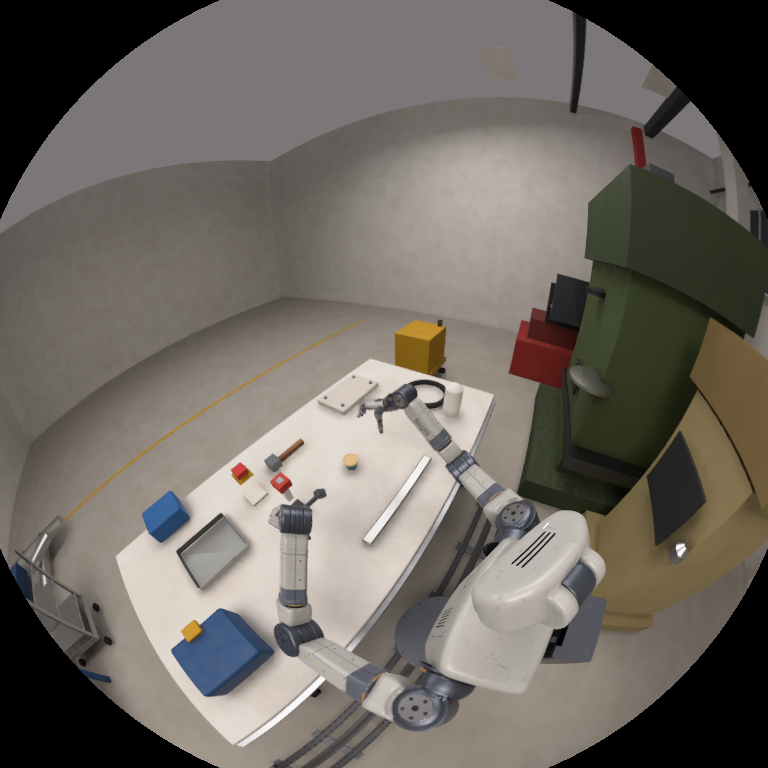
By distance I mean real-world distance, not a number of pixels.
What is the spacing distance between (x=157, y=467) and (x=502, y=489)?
128.66 inches

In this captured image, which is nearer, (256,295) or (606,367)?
(606,367)

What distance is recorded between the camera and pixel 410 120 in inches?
130.23

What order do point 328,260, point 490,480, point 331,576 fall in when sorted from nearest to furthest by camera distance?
1. point 490,480
2. point 331,576
3. point 328,260

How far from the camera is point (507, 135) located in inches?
104.69

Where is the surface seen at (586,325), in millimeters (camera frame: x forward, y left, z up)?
(1770, -1886, 545)

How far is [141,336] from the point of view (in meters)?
4.43

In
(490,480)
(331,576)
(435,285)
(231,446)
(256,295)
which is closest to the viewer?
(490,480)

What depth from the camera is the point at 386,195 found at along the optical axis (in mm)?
4676

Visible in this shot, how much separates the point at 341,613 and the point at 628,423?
198.1cm

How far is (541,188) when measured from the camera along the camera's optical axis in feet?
9.78

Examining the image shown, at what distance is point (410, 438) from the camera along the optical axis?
125.7 cm

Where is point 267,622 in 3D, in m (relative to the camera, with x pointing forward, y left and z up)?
(0.499, 0.386, -0.790)

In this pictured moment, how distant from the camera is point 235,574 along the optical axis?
2.071 ft

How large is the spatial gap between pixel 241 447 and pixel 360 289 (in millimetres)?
5306

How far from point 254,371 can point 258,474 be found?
3.07 metres

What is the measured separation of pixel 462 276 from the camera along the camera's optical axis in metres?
4.83

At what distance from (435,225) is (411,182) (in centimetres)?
117.4

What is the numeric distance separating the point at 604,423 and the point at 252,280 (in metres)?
9.05

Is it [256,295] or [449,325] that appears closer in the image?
[449,325]

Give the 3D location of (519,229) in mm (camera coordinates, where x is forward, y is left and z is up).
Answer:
(3673, -2575, 2937)

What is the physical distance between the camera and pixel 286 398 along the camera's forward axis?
303.6 centimetres

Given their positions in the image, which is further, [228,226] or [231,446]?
[228,226]
